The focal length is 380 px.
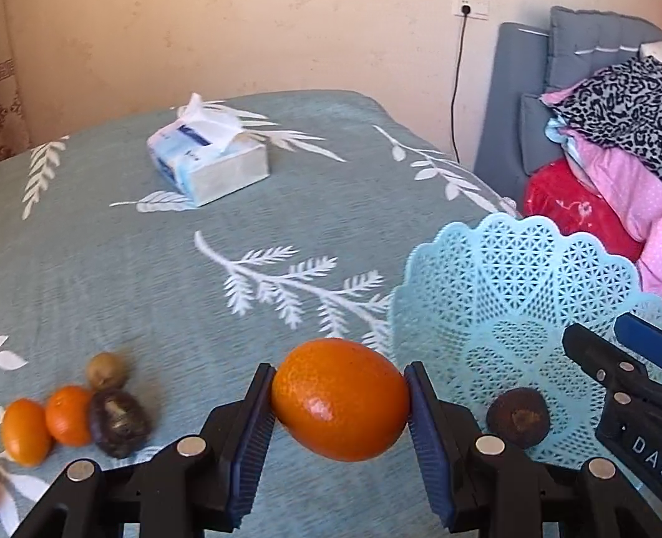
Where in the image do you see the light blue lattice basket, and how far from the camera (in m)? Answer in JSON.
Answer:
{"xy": [507, 275], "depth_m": 0.277}

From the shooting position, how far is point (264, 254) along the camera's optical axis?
320 millimetres

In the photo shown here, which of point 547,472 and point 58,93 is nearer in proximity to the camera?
point 547,472

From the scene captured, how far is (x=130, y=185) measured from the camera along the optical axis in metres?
0.398

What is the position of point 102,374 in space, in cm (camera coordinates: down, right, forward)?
(6.7, -14.6, 20.8)

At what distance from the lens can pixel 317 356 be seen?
0.104m

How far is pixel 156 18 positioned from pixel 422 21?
0.870 meters

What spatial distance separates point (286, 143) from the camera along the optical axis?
470mm

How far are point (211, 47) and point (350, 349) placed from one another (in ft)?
3.688

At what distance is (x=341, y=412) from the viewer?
0.095 metres

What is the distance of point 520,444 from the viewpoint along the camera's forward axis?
0.600ft

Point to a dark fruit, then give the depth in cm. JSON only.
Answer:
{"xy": [120, 422], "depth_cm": 17.8}

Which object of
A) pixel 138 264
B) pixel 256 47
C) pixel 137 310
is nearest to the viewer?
pixel 137 310

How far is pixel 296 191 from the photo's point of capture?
0.389 meters

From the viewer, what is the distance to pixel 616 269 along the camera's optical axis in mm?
237

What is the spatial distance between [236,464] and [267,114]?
1.716 feet

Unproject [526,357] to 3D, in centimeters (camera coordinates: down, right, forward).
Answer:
(6.2, 13.9, 24.3)

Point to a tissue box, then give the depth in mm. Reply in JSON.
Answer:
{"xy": [208, 163], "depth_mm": 349}

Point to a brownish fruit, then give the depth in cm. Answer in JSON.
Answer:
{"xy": [108, 370], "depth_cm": 21.1}

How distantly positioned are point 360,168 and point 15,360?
1.311ft

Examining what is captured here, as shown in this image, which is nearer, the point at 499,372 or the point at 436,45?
the point at 499,372
